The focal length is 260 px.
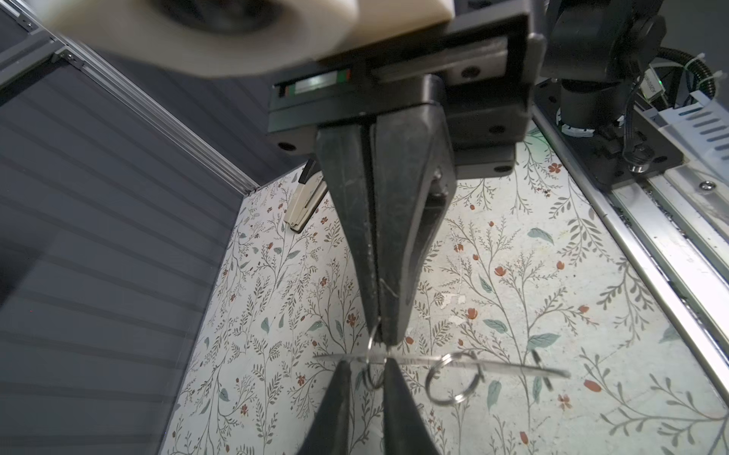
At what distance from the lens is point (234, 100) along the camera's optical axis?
0.619 m

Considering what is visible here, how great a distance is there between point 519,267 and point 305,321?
315 millimetres

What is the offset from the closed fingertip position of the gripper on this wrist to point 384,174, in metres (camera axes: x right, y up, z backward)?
(0.007, 0.068, 0.008)

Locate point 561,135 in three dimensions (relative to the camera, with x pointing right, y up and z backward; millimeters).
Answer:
(256, 113, -332)

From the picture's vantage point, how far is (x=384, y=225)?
0.089 meters

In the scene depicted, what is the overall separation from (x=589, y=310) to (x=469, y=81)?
0.262m

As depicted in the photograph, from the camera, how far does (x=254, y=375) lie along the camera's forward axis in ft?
1.357

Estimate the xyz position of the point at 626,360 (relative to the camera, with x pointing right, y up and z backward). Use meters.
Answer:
(0.218, -0.103, -0.213)

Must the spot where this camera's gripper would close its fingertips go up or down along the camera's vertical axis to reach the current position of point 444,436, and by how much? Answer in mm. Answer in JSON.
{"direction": "down", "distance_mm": 141}

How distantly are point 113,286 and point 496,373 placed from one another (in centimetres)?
64.8

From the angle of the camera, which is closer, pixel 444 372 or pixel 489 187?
pixel 444 372

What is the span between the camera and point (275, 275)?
512 millimetres

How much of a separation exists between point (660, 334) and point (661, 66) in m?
0.307

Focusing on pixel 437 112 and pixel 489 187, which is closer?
pixel 437 112

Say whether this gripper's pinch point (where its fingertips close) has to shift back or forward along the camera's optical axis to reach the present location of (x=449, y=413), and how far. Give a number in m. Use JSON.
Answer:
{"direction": "forward", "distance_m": 0.164}

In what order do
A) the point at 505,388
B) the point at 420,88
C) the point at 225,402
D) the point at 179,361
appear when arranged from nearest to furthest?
the point at 420,88 < the point at 505,388 < the point at 225,402 < the point at 179,361

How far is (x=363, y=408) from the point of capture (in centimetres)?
30.2

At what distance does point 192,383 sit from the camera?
1.583ft

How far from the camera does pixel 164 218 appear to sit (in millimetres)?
596

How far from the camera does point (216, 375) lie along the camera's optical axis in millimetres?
460

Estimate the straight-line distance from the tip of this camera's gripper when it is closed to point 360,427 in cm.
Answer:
26.0

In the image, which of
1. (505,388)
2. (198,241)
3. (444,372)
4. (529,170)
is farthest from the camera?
(198,241)

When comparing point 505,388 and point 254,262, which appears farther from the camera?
point 254,262

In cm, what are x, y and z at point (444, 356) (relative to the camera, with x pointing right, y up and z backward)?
(8.8, -13.2, -28.2)

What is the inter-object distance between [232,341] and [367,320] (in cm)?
48.5

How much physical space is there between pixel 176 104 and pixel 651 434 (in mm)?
909

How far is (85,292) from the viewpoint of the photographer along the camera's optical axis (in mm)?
446
